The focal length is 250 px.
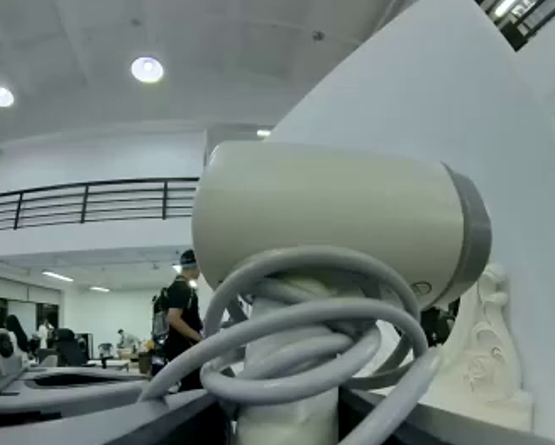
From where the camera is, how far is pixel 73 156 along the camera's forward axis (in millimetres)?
4407

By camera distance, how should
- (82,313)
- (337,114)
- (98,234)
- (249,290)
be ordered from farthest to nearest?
(82,313) → (98,234) → (337,114) → (249,290)

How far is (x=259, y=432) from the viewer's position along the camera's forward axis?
7.3 cm

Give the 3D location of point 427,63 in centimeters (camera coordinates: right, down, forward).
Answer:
(48.0, -53.6, 72.1)

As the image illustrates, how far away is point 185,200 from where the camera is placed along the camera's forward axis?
444.9 centimetres

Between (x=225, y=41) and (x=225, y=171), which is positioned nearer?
(x=225, y=171)

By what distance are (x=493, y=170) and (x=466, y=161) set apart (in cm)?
8.6

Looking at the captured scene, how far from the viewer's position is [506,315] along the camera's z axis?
0.433 metres

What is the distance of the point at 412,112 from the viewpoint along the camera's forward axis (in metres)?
0.794

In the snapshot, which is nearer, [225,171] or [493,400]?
[225,171]

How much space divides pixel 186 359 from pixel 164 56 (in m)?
5.443

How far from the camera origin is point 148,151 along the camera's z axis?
15.548 ft

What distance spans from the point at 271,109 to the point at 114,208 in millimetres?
3598

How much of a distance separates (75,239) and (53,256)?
65.4 cm

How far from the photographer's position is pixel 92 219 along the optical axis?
4.029 meters

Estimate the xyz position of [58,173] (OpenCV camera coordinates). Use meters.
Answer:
(-4.323, -1.127, 4.221)

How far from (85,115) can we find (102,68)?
3.294 feet

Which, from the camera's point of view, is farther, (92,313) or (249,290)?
(92,313)

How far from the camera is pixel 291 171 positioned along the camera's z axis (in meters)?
0.105

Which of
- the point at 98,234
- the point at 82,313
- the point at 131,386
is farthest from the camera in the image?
the point at 82,313

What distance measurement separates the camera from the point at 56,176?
419.0 cm

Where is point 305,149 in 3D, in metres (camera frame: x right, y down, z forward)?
(0.012, -0.032, 0.111)

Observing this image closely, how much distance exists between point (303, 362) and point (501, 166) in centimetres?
70.0
